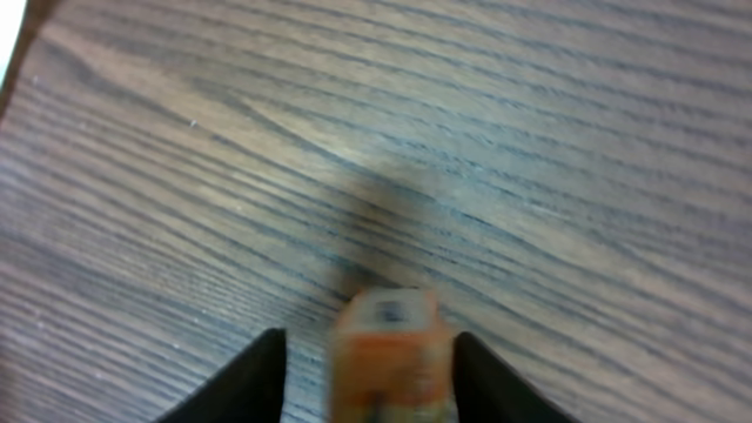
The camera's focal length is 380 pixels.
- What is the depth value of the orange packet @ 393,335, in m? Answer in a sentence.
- The orange packet @ 393,335 sits 0.08 metres from the camera.
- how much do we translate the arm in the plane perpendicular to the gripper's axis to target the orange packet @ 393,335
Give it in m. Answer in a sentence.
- Aligning the claw with the orange packet @ 393,335 in the tool frame takes 0.00 metres right and 0.01 metres up.
